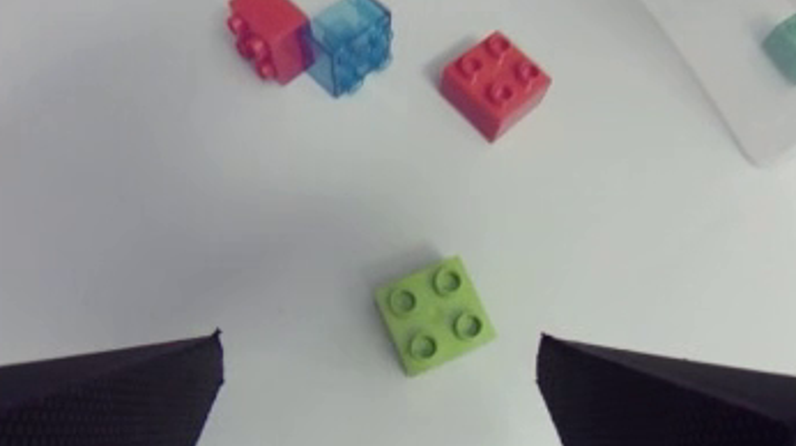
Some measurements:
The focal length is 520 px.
Q1. Keeping the translucent blue brick at x=353, y=24 visible while masking the red square plastic duplo brick at x=491, y=83, from which side of the image should a card slide in: right or left?
A1. Right

Q2. Printing this photo line by line beginning at the top, would the green brick at x=431, y=306 start printing later than the red square plastic duplo brick at x=491, y=83?
A2. Yes

Q3. After rotating the picture half a turn, is the translucent blue brick at x=353, y=24 on the right or left of the red square plastic duplo brick at x=491, y=83?
A3. Right

